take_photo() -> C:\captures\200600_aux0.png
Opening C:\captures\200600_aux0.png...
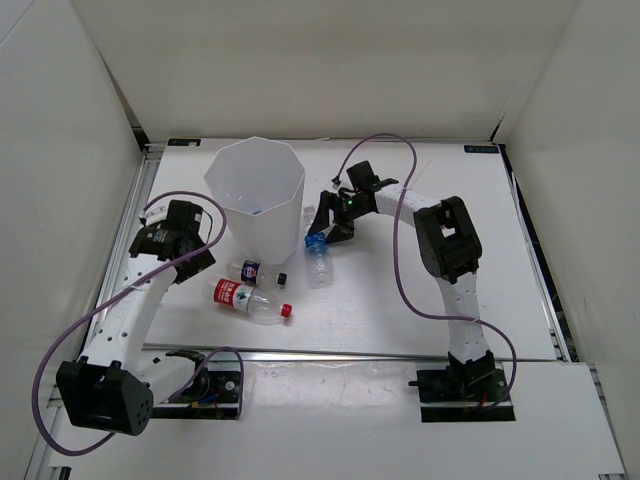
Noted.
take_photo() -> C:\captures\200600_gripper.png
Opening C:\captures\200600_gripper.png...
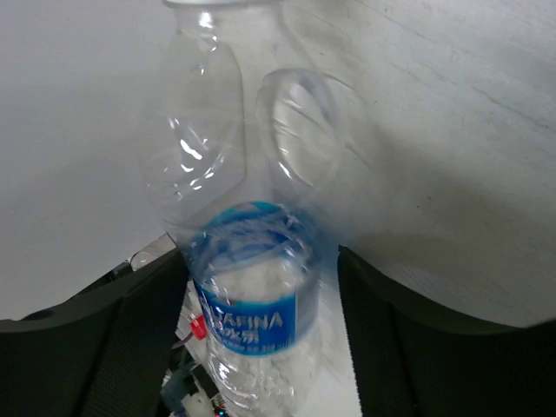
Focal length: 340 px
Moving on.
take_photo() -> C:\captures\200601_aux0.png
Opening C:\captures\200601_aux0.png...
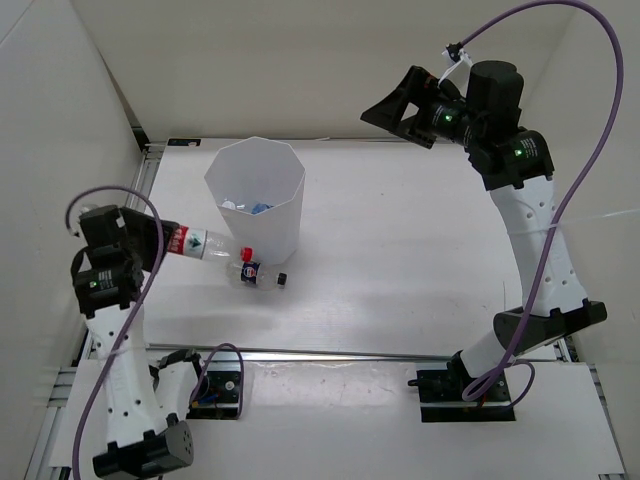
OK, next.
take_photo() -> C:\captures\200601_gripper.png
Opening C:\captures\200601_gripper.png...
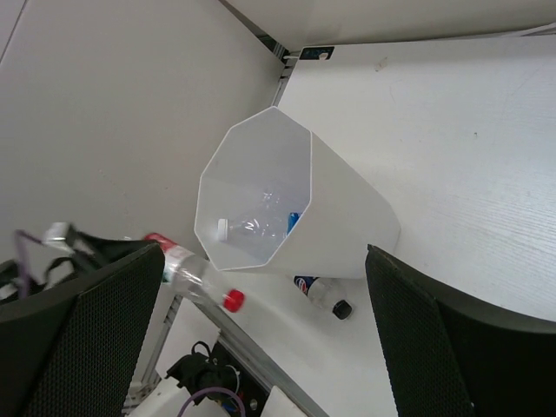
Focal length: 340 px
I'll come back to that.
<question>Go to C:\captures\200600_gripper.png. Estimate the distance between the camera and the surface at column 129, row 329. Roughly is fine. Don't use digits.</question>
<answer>Nine centimetres</answer>
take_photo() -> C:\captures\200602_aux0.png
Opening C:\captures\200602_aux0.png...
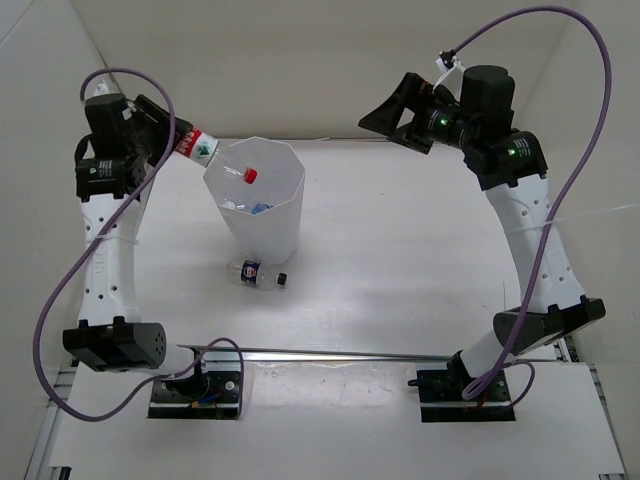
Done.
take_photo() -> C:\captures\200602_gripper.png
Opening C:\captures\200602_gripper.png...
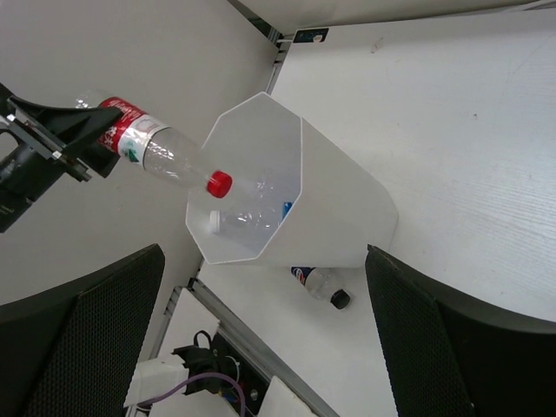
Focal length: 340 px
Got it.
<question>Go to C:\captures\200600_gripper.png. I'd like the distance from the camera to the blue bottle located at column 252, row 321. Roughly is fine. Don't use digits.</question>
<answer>Thirteen centimetres</answer>
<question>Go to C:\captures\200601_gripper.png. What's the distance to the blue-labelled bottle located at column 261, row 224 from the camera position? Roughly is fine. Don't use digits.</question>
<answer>Fifty-five centimetres</answer>
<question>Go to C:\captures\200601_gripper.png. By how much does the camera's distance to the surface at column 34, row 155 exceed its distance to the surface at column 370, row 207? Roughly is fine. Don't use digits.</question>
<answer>Sixteen centimetres</answer>
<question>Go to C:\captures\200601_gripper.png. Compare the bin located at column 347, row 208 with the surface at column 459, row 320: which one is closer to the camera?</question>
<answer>The surface at column 459, row 320</answer>
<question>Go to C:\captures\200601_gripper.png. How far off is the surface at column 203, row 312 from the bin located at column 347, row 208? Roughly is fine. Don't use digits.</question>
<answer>Fifty-nine centimetres</answer>
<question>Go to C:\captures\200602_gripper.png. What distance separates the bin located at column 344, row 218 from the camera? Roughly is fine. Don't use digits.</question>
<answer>Forty-three centimetres</answer>
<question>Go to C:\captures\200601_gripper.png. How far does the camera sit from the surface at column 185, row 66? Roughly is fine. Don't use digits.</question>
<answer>Eighty centimetres</answer>
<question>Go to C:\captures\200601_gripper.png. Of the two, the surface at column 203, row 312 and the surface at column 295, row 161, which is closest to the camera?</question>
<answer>The surface at column 295, row 161</answer>
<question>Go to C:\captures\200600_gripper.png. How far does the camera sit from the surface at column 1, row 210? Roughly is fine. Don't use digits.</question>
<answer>Twelve centimetres</answer>
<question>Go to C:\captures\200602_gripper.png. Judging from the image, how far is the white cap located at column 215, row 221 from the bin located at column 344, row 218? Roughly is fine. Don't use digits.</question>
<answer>Eighteen centimetres</answer>
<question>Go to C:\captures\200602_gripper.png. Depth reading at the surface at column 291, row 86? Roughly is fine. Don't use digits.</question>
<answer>Eighty-three centimetres</answer>
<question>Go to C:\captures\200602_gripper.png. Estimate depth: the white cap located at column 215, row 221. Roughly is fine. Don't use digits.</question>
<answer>Forty-eight centimetres</answer>
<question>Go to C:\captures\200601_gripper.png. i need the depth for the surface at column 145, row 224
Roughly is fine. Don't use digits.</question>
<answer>Eighty-five centimetres</answer>
